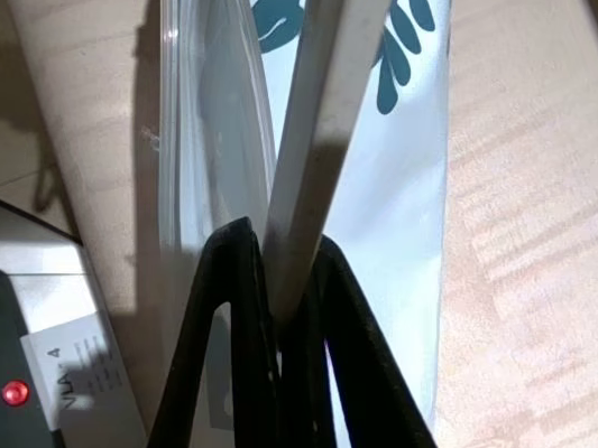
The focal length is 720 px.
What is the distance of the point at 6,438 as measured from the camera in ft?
2.323

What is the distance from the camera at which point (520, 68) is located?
11.36 inches

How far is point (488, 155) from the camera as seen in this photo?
28.0 centimetres

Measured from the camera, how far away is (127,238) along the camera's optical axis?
0.840 feet

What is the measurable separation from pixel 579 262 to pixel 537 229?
20 mm

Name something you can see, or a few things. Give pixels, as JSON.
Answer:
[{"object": "bag", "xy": [226, 99]}, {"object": "comb", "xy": [339, 54]}]

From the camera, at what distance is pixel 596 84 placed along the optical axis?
0.293 m

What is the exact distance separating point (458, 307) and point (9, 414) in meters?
0.595

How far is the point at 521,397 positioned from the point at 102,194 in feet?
0.548

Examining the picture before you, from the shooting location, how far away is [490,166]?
0.916 feet

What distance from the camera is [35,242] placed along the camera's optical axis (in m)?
0.747

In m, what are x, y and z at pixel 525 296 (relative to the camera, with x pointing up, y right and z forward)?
(-0.027, 0.081, 0.273)

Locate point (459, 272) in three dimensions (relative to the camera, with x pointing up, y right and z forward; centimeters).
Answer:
(-1.8, 5.7, 26.9)

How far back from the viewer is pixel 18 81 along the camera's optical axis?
1.040 m

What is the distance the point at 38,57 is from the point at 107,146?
4.7 cm
